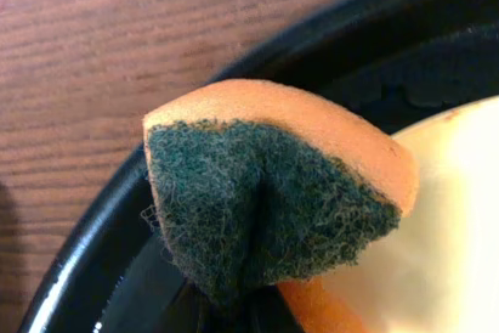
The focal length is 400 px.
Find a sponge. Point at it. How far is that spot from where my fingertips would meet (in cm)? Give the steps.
Where the fingertips would meet: pixel (225, 284), depth ≈ 9.5 cm
Sponge: pixel (283, 181), depth ≈ 7.3 cm
Ahead = object depth − fingertip depth = 7.3 − 9.5 = -2.2 cm
Right of the fingertips ≈ 1.1 cm
Down from the fingertips ≈ -2.7 cm
Straight-line distance = √(ahead² + right² + down²) = √((-2.2)² + 1.1² + (-2.7)²) = 3.7 cm
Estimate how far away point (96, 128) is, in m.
0.149
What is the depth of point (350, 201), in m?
0.071
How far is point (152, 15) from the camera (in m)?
0.151
